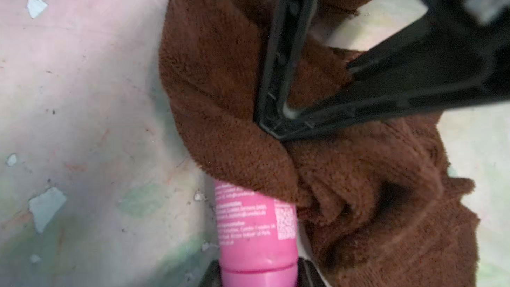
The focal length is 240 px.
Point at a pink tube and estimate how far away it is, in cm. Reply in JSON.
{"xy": [255, 220], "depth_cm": 7.7}
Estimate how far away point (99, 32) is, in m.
0.117
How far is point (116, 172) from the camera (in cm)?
10.2
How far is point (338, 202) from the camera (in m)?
0.088
